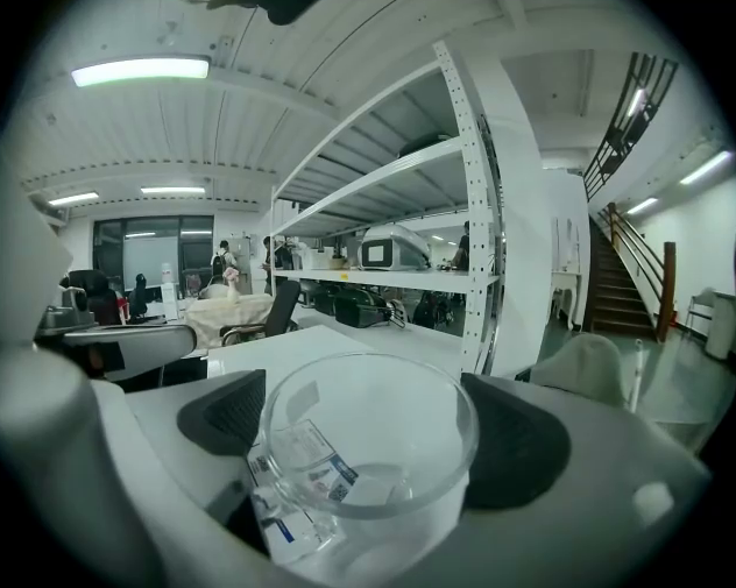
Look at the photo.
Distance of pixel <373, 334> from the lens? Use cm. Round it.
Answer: 110 cm, roughly.
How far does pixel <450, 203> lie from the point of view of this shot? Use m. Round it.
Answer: Around 0.91 m.
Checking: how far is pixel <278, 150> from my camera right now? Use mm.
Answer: Around 2026 mm.
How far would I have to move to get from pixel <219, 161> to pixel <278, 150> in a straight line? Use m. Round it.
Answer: Estimated: 1.08 m.
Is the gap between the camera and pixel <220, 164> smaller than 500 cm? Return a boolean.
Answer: true
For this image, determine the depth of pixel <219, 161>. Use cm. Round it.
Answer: Looks like 188 cm.
